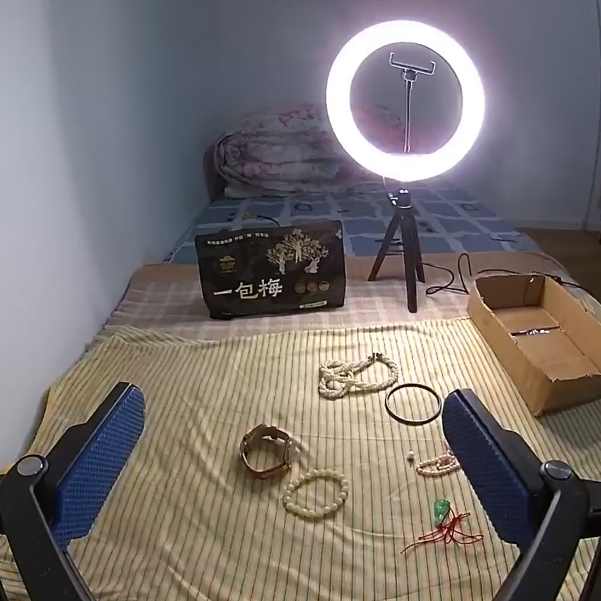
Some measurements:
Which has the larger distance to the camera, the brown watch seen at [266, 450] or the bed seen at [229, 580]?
I'd go with the brown watch.

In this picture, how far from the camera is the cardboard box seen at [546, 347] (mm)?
It's roughly 476 millimetres from the lens.

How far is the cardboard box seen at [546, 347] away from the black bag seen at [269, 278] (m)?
Somewhere around 0.466 metres.

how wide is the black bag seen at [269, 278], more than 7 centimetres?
Yes

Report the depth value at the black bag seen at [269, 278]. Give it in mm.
Somewhere near 609 millimetres.

